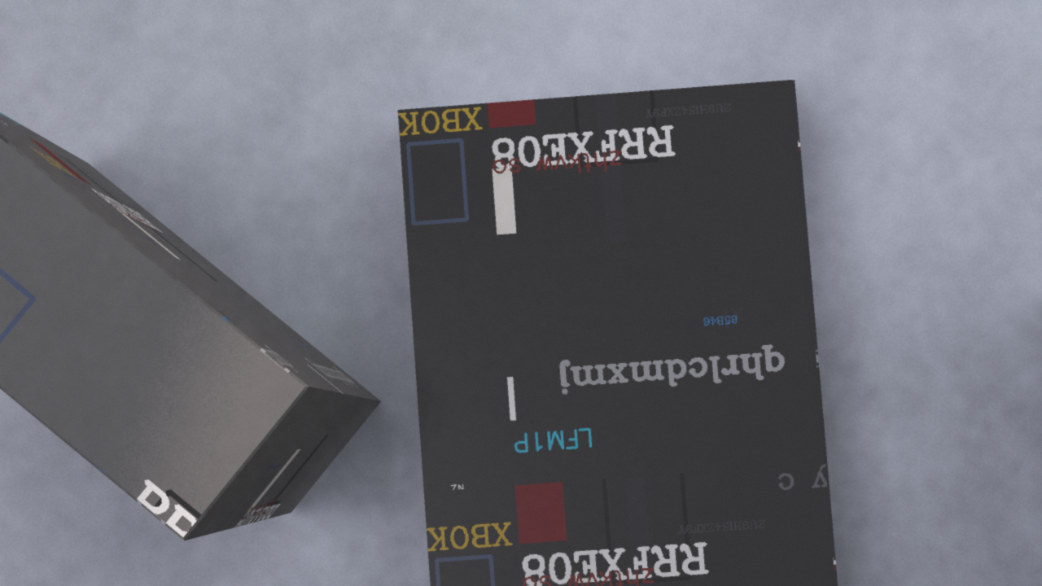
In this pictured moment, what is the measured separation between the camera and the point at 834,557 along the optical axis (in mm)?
733

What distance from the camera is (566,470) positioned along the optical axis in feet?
2.417

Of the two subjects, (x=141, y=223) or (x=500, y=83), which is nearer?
(x=141, y=223)

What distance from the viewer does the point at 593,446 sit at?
29.03 inches

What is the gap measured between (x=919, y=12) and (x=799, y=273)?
128 mm

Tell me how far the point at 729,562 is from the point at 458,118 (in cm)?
20.3

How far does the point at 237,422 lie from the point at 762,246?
261 mm

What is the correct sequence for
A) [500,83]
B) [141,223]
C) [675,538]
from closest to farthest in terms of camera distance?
[141,223] → [675,538] → [500,83]

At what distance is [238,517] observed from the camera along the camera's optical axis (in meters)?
0.629

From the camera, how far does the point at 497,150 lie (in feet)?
2.451

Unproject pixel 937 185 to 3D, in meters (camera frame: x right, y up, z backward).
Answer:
(0.170, 0.044, -0.775)

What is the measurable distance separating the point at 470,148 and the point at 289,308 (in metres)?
0.103

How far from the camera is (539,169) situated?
2.448 ft

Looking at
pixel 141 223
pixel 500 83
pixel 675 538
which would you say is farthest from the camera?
pixel 500 83

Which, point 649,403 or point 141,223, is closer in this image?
point 141,223

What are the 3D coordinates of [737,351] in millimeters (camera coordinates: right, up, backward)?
(84, -23, -739)

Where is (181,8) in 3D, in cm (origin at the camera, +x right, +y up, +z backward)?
(-14.1, 11.8, -78.9)

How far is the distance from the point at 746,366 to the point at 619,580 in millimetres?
96

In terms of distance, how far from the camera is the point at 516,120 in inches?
29.44

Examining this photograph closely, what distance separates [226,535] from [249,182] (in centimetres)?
14.4

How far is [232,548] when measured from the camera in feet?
2.529

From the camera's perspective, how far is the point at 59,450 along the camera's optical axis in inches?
30.54
